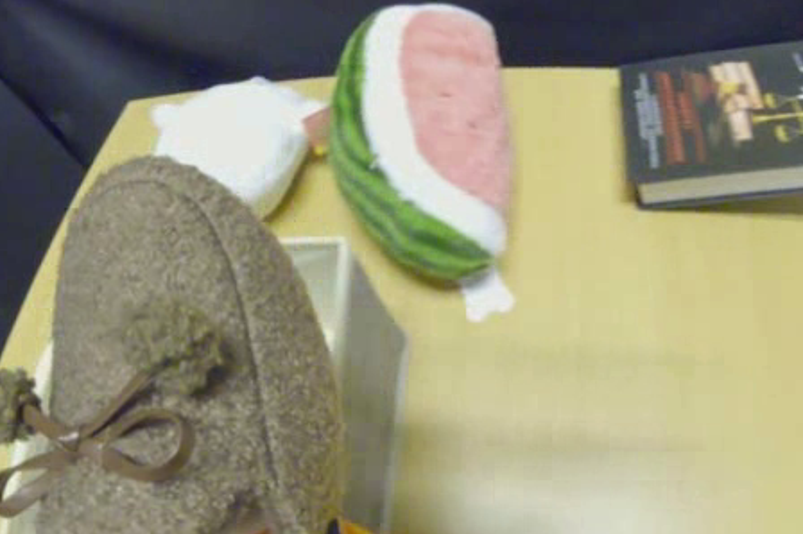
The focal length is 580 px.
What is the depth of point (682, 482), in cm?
31.8
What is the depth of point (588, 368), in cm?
39.2
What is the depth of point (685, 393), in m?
0.354
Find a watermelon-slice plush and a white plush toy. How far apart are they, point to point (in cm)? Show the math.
Watermelon-slice plush: pixel (422, 137), depth: about 40.0 cm
White plush toy: pixel (230, 128), depth: about 49.7 cm
Offset in the image plane: about 16.1 cm
Depth offset = 49.7 - 40.0 = 9.7 cm
Total distance = sqrt(offset in the image plane^2 + depth offset^2) = sqrt(16.1^2 + 9.7^2) = 18.8 cm
